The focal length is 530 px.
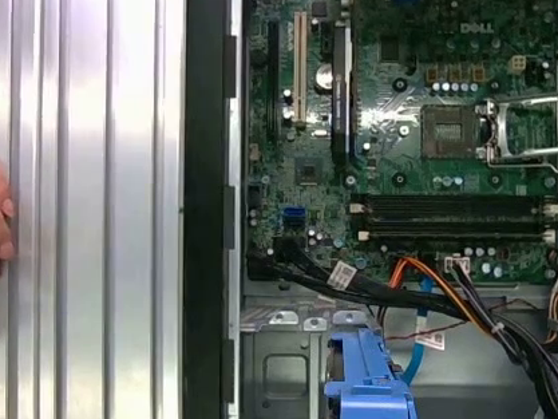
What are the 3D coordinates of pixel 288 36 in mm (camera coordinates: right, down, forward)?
(8, -134, 428)

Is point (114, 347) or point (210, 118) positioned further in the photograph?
point (114, 347)

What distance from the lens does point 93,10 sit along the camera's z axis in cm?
47.2

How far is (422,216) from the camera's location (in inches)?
15.71

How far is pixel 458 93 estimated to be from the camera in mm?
413

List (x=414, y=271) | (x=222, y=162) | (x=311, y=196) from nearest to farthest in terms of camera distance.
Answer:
(x=222, y=162) → (x=414, y=271) → (x=311, y=196)

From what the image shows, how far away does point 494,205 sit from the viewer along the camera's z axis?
0.396m

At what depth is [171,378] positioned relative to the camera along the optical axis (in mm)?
431

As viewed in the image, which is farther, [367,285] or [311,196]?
[311,196]

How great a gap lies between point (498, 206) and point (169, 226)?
26.3 centimetres

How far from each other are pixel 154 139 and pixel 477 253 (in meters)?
0.275

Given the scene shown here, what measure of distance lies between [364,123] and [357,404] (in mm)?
317

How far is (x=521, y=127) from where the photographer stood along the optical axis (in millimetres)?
405

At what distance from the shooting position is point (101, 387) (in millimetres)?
438

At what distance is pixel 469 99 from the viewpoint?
16.21 inches

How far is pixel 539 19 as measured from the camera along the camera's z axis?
0.413 metres

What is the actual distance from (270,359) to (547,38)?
337 mm

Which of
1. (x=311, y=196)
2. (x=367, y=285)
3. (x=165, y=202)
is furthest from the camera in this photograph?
(x=165, y=202)

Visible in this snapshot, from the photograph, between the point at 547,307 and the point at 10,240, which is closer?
the point at 547,307

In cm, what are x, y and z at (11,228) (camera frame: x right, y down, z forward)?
(-21.9, 1.6, 45.9)

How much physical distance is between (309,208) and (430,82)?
0.446 ft

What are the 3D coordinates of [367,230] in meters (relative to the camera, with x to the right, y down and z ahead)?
(0.066, 0.016, 0.395)

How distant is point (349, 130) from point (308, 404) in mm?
218
